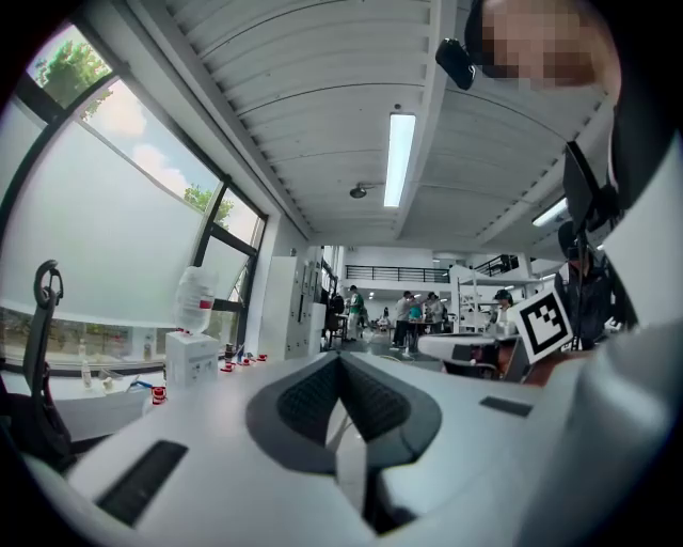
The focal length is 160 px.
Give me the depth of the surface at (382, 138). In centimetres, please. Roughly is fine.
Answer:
132 centimetres
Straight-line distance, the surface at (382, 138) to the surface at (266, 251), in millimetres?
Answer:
2042 millimetres
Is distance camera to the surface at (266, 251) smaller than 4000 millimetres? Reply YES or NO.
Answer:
YES
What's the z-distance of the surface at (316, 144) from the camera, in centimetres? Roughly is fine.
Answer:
147 centimetres
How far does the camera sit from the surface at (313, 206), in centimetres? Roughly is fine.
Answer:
262 centimetres
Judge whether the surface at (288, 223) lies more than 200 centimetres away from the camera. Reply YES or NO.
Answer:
YES
